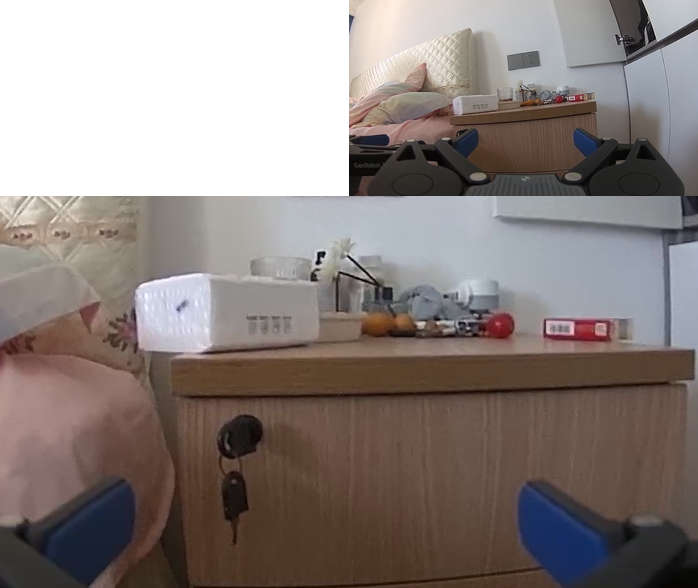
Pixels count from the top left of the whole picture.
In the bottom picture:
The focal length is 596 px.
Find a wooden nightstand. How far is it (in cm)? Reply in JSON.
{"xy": [429, 479], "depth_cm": 41.3}
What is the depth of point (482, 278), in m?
0.878
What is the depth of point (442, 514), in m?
0.415
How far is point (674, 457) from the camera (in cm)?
42.5
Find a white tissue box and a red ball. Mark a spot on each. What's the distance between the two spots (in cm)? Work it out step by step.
White tissue box: at (226, 312), depth: about 43.8 cm
Red ball: at (502, 323), depth: about 64.7 cm
Difference across the image: about 26.9 cm
Depth difference = 64.7 - 43.8 = 20.9 cm
Distance = sqrt(difference across the image^2 + depth difference^2) = sqrt(26.9^2 + 20.9^2) = 34.1 cm
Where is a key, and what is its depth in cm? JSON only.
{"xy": [235, 495], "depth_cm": 38.0}
